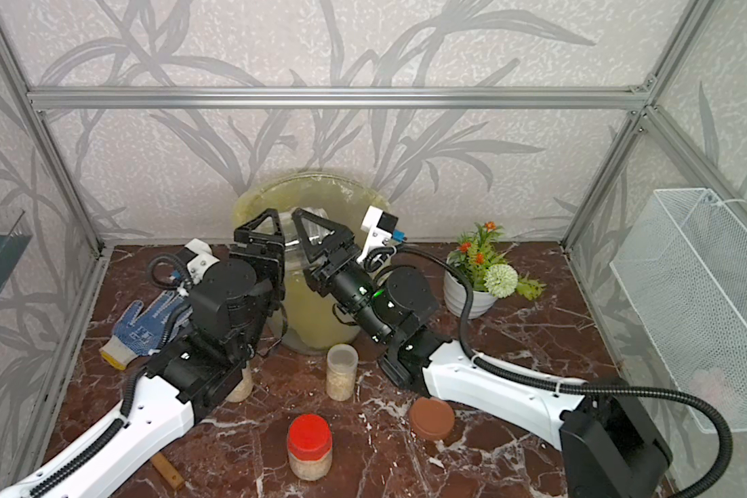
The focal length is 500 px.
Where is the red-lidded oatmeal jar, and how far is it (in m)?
(309, 439), 0.780 m
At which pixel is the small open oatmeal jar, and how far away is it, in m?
(341, 368), 0.916 m
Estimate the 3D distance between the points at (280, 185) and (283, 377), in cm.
37.7
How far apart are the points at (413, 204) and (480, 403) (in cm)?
70.6
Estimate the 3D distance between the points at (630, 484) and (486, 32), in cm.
76.7
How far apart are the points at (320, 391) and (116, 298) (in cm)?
51.7
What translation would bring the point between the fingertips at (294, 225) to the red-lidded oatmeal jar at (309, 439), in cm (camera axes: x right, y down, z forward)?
2.1, 32.7, 6.7
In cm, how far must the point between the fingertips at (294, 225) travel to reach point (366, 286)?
13.9
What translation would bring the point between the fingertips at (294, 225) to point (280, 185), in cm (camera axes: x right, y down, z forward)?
-3.4, -10.5, 23.5
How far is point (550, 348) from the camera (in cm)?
104.1
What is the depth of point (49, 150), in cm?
102.6
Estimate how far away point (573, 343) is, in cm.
106.0
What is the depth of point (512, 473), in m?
0.876
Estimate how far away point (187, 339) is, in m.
0.578
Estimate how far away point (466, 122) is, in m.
1.033
